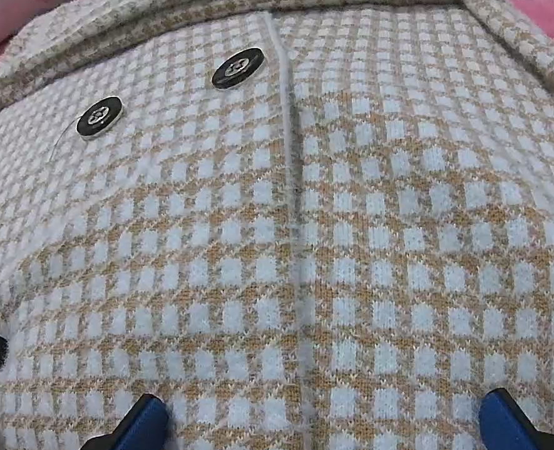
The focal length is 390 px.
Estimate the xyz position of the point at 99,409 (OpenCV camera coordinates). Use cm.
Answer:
(-6.1, 5.8, 10.8)

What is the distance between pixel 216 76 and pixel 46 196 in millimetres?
101

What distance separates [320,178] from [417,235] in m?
0.037

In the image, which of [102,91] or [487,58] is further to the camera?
[102,91]

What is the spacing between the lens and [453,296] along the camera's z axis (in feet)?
0.336

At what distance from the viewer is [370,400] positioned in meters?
0.096

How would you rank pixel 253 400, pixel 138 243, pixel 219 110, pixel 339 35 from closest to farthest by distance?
pixel 253 400 < pixel 138 243 < pixel 219 110 < pixel 339 35

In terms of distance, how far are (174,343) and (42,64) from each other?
0.856 feet

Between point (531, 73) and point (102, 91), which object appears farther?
point (102, 91)

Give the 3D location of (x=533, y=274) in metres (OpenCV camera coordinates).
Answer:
(0.077, 0.012, 0.098)

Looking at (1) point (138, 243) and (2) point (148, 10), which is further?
(2) point (148, 10)

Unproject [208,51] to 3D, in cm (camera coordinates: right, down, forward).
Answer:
(-4.0, -9.9, 20.2)

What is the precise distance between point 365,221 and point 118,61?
0.207 m

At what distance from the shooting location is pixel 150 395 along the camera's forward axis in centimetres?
10.4

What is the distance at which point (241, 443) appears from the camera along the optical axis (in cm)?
9.4

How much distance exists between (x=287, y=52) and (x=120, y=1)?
169 mm

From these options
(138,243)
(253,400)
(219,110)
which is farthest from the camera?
(219,110)

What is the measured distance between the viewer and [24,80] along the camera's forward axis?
24.9cm

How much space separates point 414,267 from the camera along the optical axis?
0.110m

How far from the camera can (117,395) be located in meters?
0.110

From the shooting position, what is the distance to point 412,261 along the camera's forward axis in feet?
0.363

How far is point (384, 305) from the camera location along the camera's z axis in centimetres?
10.6

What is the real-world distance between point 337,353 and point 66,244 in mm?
113
